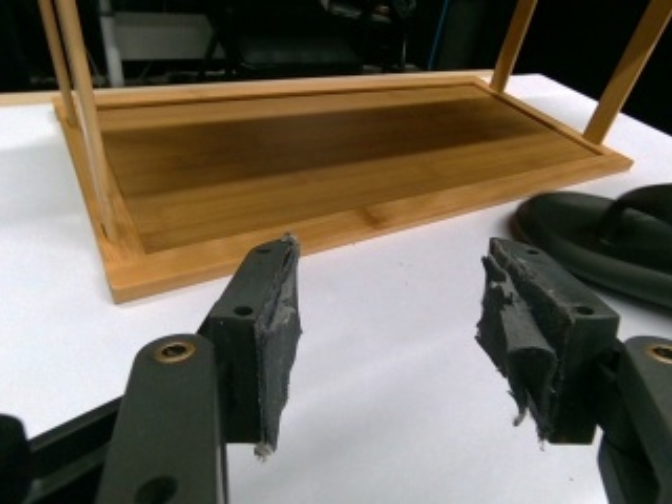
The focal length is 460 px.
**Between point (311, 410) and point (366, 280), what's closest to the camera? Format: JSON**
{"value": "point (311, 410)"}

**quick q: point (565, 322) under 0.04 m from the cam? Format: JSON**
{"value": false}

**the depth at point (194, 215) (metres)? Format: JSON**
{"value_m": 0.275}

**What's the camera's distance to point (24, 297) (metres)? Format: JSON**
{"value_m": 0.218}

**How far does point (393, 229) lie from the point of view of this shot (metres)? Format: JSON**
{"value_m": 0.296}

